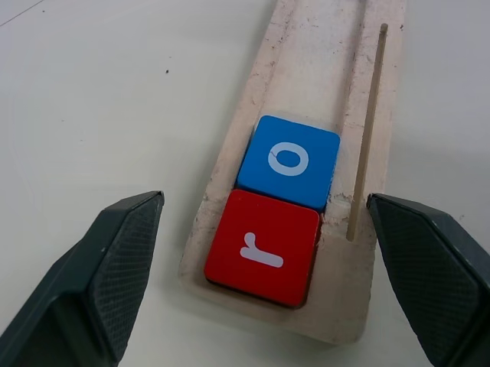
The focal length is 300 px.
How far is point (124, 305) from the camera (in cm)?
6.9
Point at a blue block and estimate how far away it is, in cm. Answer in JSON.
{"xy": [288, 164], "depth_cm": 10.6}
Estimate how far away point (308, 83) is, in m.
0.129
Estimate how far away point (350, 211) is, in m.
0.105
